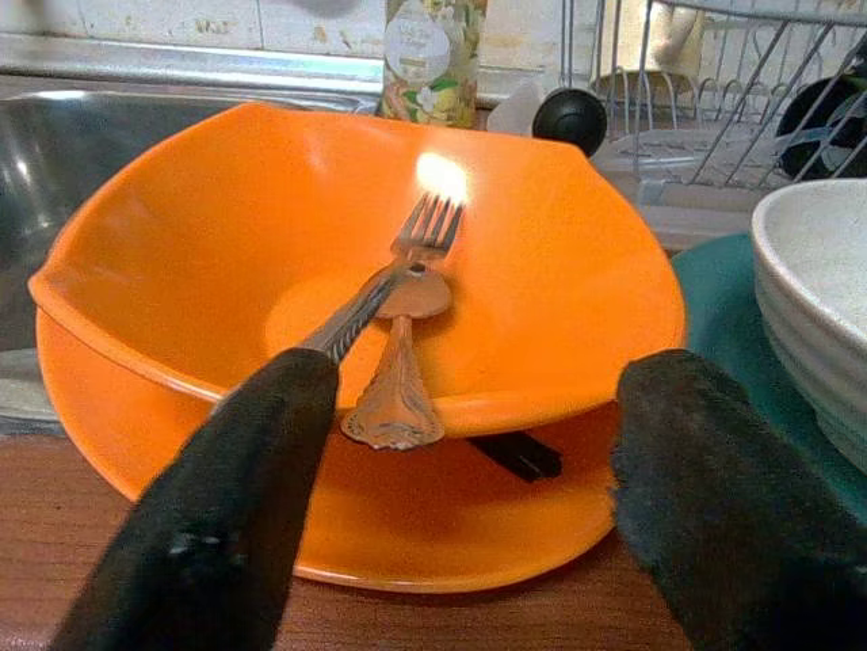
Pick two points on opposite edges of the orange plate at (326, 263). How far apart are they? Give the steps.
Physical span ≈ 17.8 cm
Endpoints: (68, 227), (683, 315)
Span in pixels = √((683 − 68)² + (315 − 227)²) = 621 px
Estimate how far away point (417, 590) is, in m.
0.13
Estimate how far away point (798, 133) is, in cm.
34.7
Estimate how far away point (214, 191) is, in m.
0.22
